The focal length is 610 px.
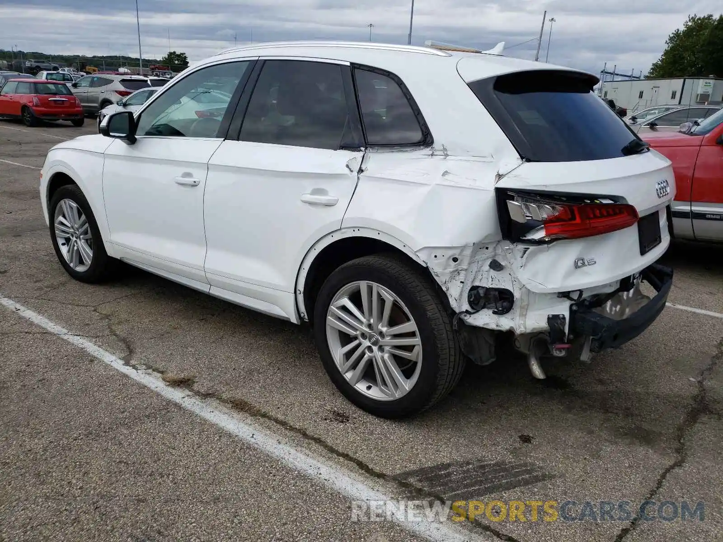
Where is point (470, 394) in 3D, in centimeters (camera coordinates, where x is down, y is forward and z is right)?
(71, 353, 63)

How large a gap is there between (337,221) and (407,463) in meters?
1.23

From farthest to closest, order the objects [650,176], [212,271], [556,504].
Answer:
[212,271] → [650,176] → [556,504]

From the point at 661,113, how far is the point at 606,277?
673 inches

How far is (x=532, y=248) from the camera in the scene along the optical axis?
265cm

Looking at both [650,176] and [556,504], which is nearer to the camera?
[556,504]

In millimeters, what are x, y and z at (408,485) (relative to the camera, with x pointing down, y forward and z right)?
(949, 2721, 207)

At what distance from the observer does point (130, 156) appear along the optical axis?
4305 millimetres

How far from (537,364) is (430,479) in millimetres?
737

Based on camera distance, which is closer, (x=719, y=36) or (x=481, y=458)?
(x=481, y=458)

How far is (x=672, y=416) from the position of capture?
11.0 feet

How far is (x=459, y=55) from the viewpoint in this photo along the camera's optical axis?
3182 millimetres

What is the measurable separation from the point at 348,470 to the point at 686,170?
4.61 meters

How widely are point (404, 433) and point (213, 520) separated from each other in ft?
3.47

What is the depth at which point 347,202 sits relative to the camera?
121 inches

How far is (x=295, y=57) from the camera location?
3576 millimetres

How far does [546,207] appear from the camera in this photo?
2.61m

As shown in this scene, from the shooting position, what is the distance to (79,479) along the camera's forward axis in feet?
8.83

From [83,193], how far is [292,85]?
2245 millimetres

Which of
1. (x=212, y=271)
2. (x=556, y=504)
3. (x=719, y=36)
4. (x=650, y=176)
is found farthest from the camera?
(x=719, y=36)

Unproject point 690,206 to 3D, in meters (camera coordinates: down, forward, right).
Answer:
(-0.60, 5.69, 3.05)

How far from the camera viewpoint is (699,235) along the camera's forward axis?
18.9 feet

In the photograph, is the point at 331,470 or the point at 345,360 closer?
the point at 331,470
